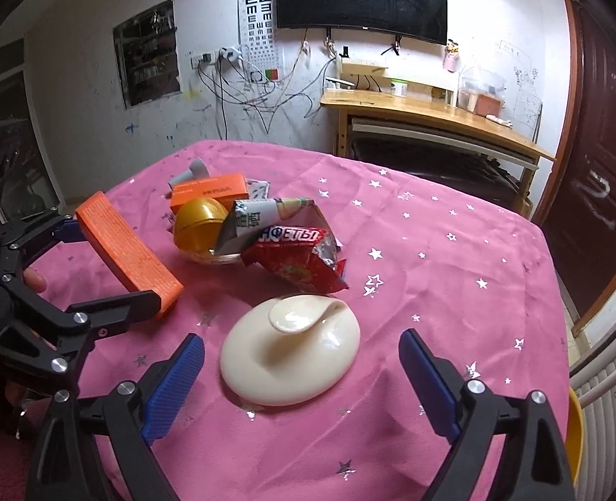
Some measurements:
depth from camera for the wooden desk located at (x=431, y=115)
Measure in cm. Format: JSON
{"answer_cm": 79}

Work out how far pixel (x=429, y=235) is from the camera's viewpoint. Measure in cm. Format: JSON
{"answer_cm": 21}

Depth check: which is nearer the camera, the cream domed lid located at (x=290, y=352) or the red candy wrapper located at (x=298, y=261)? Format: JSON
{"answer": "cream domed lid"}

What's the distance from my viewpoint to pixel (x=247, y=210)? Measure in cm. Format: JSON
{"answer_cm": 13}

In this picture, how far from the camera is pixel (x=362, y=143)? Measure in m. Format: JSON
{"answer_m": 1.22}

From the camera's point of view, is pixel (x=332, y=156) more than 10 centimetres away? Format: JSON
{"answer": true}

